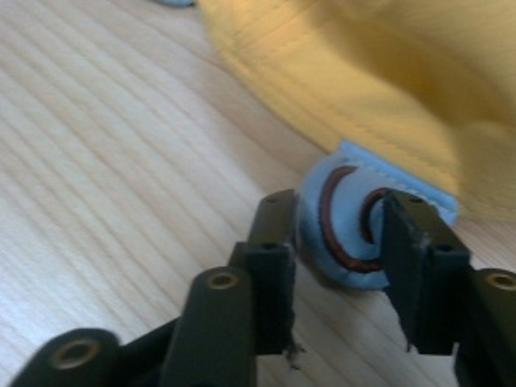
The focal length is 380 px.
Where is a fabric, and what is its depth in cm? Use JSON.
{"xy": [346, 184], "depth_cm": 9.5}
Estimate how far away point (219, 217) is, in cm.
11.6
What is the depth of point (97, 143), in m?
0.119
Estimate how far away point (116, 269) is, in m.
0.107
